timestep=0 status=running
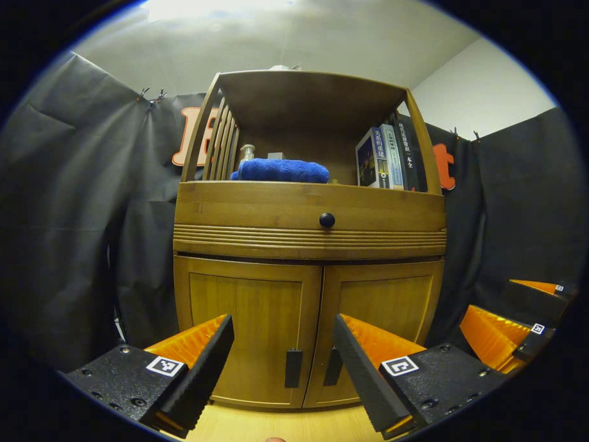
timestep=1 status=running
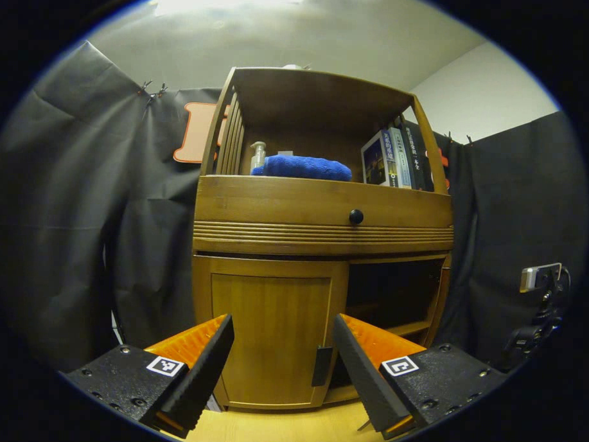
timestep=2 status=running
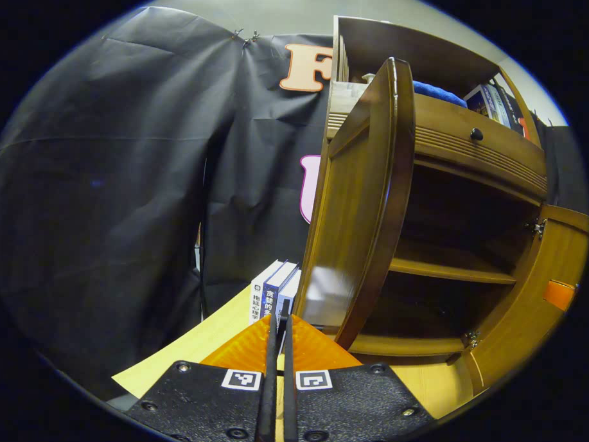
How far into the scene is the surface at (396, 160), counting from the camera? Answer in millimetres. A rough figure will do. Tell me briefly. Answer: Roughly 104 millimetres from the viewpoint.
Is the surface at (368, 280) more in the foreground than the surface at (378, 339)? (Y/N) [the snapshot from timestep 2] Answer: Y
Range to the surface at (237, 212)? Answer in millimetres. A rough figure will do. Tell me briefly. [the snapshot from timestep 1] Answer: 319 millimetres.
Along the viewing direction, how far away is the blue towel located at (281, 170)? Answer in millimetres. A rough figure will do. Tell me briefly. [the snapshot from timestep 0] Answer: Estimated at 371 millimetres.
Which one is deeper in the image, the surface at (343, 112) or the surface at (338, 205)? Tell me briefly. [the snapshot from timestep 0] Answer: The surface at (343, 112) is more distant.
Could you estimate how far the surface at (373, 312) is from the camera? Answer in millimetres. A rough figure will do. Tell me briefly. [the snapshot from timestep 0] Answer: Estimated at 330 millimetres.
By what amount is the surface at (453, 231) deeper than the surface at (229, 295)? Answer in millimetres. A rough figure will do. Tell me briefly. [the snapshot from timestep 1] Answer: 56 millimetres behind.
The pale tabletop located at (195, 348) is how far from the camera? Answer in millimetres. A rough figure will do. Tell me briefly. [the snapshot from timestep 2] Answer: Approximately 406 millimetres.
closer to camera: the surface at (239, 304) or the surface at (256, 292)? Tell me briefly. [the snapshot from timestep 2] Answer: The surface at (256, 292).
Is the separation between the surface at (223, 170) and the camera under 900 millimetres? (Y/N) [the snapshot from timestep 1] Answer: Y
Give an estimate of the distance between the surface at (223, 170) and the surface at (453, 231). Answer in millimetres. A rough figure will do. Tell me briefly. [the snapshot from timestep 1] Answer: Roughly 584 millimetres in a straight line.
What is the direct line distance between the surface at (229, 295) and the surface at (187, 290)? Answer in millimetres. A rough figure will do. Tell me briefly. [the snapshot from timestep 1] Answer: The distance is about 430 millimetres.
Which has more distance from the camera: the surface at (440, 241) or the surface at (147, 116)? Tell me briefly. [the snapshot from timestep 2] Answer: I think the surface at (440, 241).
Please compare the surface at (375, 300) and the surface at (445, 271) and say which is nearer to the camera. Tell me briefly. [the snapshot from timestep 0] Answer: The surface at (375, 300), by the look of it.
